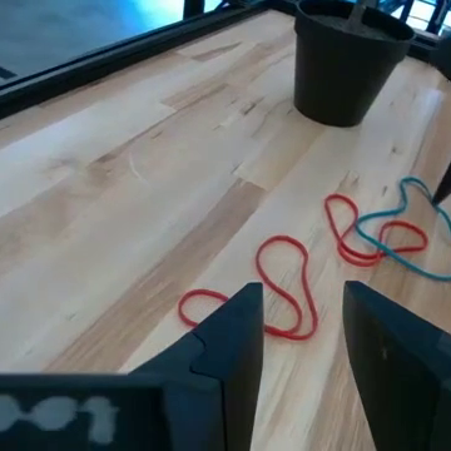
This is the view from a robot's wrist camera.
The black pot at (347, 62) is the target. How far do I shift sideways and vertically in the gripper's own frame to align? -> The sideways and vertical offset from the gripper's axis to the black pot at (347, 62) is 6.1 cm right and 7.4 cm up.
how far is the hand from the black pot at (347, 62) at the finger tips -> The fingertips are 33.2 cm from the black pot at (347, 62).
